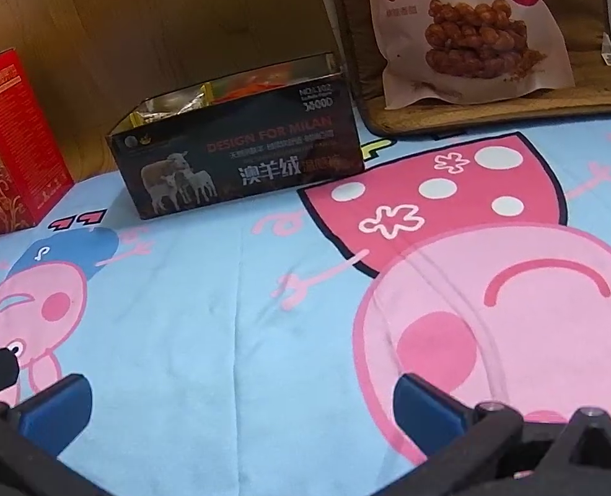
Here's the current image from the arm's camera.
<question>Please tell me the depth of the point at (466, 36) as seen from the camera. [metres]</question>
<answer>0.395</answer>
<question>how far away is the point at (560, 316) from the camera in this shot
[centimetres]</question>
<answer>21.2</answer>
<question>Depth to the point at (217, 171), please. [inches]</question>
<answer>14.4</answer>
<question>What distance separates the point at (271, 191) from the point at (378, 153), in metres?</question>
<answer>0.099</answer>
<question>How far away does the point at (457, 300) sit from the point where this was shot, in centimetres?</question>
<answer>23.7</answer>
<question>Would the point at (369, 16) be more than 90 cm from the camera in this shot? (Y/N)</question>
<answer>N</answer>
